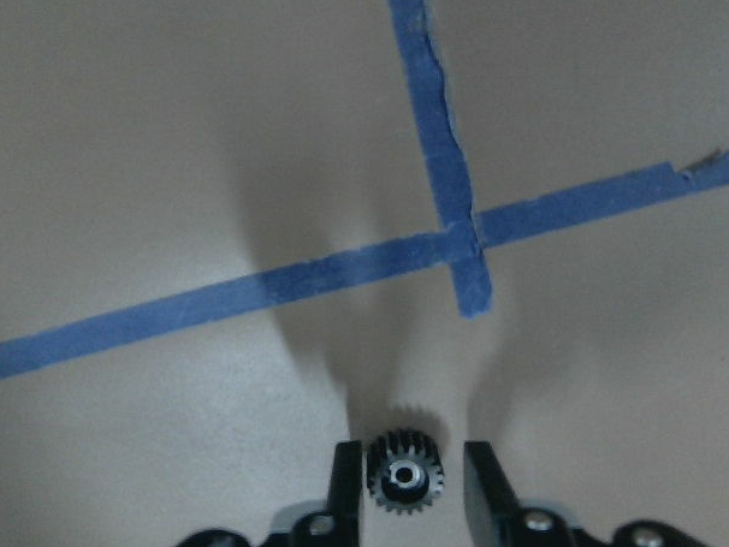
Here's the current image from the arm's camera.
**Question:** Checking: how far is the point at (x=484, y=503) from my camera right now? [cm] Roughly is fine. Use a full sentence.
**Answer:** The camera is separated from the point at (x=484, y=503) by 13 centimeters.

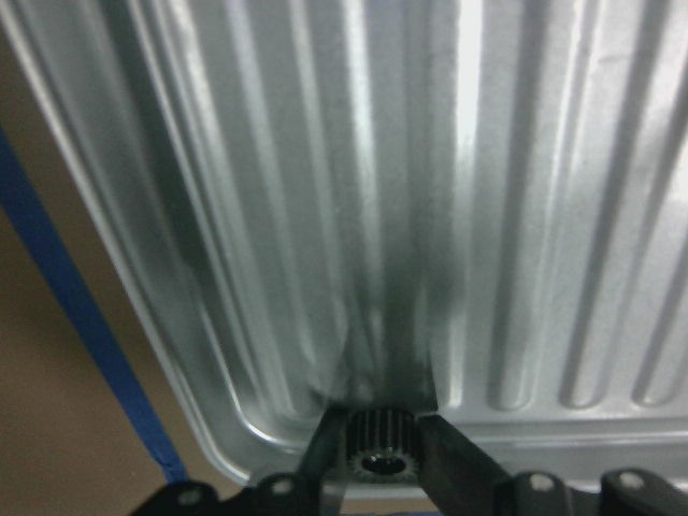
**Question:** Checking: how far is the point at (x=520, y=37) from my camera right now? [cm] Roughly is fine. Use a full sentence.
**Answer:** The camera is separated from the point at (x=520, y=37) by 9 centimeters.

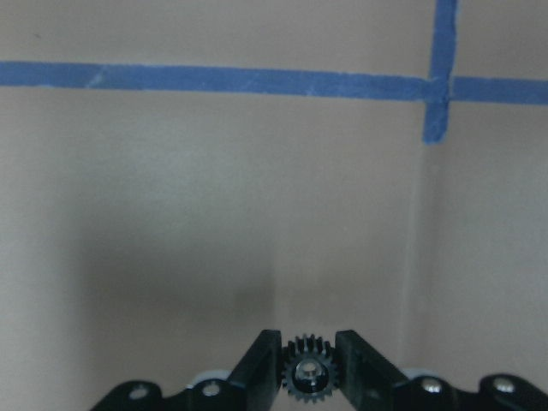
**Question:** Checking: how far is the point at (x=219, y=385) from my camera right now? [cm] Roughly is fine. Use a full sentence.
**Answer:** The camera is separated from the point at (x=219, y=385) by 11 centimeters.

